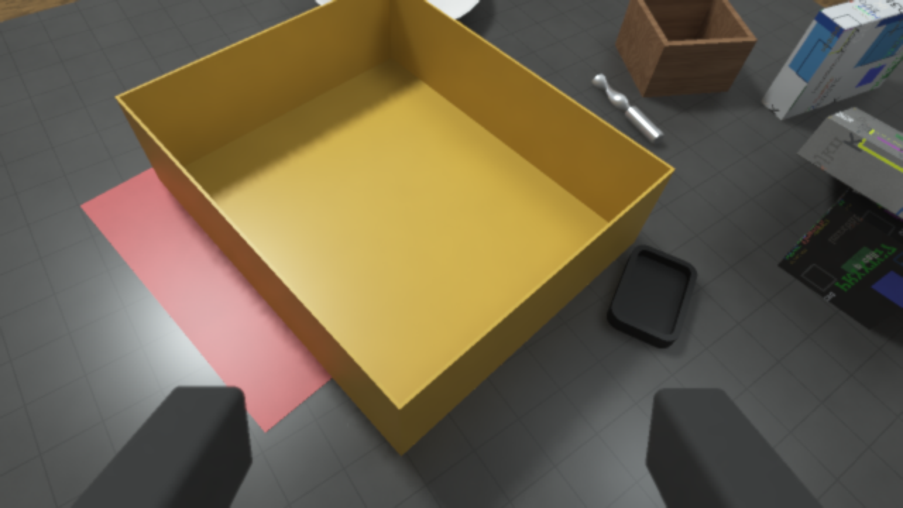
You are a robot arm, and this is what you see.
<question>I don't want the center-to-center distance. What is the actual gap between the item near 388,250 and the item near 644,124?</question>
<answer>9 centimeters</answer>
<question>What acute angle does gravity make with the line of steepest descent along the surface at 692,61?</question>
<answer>0 deg</answer>
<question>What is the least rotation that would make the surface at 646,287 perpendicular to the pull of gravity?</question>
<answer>0 deg</answer>
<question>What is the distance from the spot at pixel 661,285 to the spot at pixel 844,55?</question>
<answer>26 centimeters</answer>
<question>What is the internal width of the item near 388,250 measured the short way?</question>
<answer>23 centimeters</answer>
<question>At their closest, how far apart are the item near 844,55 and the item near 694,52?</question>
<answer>3 centimeters</answer>
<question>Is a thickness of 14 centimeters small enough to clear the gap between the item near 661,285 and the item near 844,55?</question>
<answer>yes</answer>
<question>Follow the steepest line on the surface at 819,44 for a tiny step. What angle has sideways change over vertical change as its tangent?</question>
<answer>0 deg</answer>
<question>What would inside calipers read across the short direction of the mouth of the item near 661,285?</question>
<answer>4 centimeters</answer>
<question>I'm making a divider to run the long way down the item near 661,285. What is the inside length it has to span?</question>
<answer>6 centimeters</answer>
